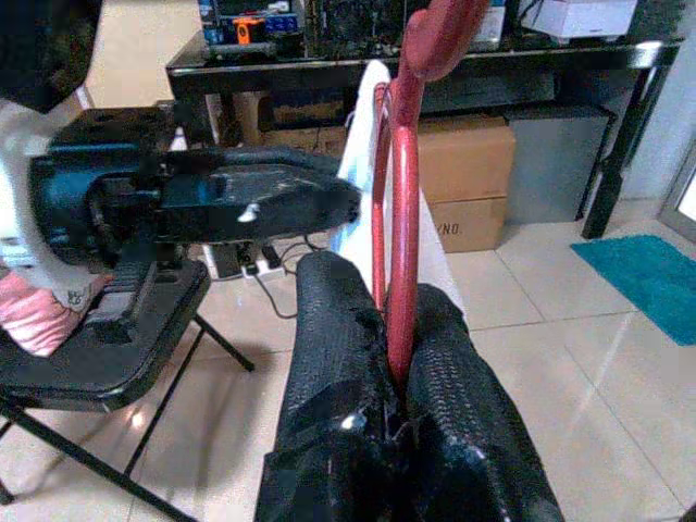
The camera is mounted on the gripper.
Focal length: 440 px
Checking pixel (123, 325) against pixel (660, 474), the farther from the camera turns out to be pixel (660, 474).
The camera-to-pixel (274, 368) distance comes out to 113 cm.
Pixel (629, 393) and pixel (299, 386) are 121 cm apart.
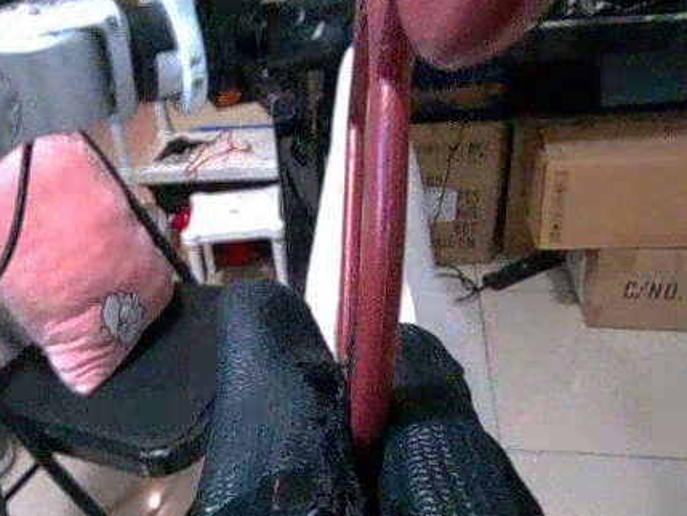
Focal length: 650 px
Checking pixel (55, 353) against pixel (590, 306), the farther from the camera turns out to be pixel (590, 306).
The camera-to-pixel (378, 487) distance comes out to 6 cm.
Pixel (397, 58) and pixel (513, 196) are 155 cm apart.
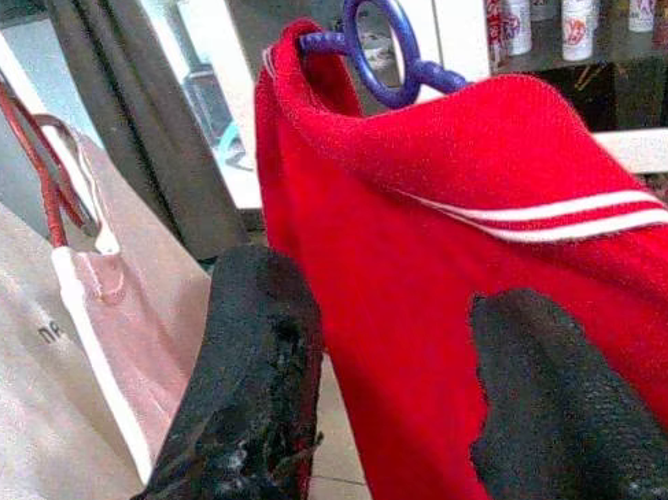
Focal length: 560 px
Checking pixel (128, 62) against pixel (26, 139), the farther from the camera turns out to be pixel (128, 62).
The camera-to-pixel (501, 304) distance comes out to 9 cm.
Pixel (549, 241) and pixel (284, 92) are 13 cm apart.
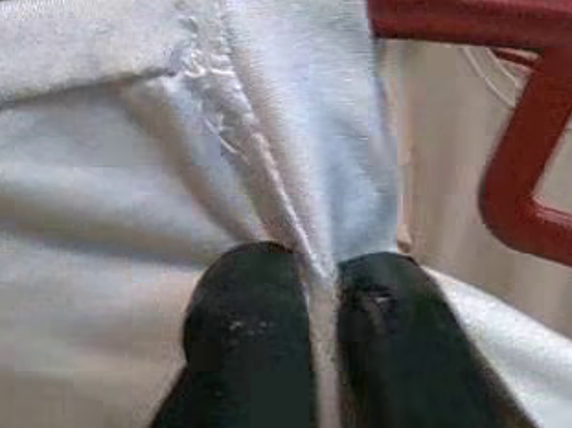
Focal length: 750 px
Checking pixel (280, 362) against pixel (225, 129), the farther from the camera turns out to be pixel (225, 129).
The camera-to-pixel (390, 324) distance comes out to 8 cm.
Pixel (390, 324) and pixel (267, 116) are 3 cm apart.
